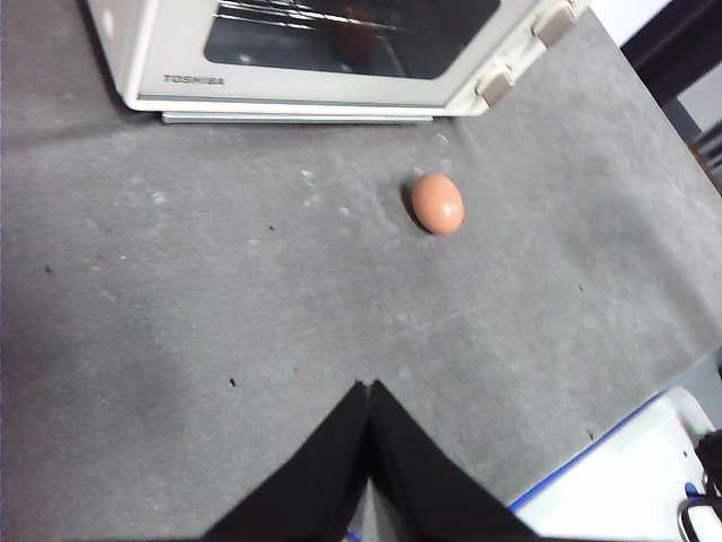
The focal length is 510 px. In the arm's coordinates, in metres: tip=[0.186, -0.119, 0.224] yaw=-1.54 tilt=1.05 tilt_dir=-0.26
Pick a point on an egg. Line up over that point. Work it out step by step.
Egg: at (437, 202)
Where the gripper would land: (198, 534)
Error right in the picture ≈ 0.149 m
Error up in the picture ≈ 0.266 m
Picture right, in the arm's axes = (cos(yaw), sin(yaw)) = (cos(-1.54), sin(-1.54)) = (0.031, -1.000)
Picture up, in the arm's axes = (-sin(yaw), cos(yaw)) = (1.000, 0.031)
Move = error right × picture right + error up × picture up = 0.149 × (0.031, -1.000) + 0.266 × (1.000, 0.031) = (0.271, -0.141) m
Goal = tip + move = (0.186, -0.119) + (0.271, -0.141) = (0.457, -0.260) m
Length of the move = √(0.271² + (-0.141)²) = 0.305 m
Lined up before the move (within 0.02 m)? 0.305 ≥ 0.02, so no
